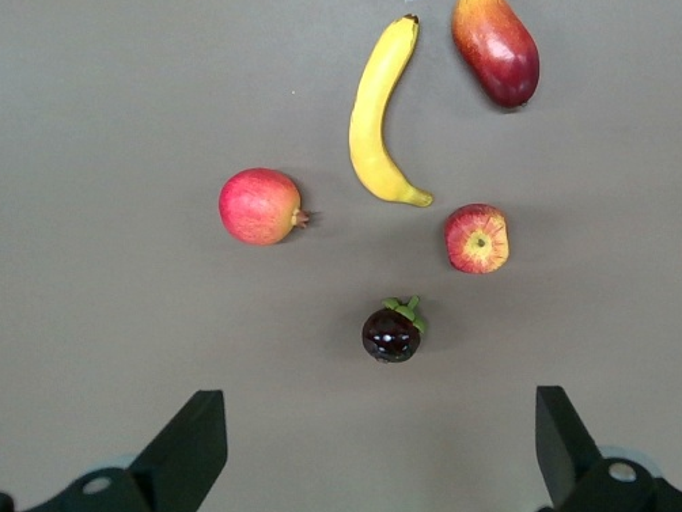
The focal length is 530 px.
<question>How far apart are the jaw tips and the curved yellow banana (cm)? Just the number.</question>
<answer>37.8</answer>
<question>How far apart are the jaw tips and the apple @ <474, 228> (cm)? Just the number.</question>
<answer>35.1</answer>
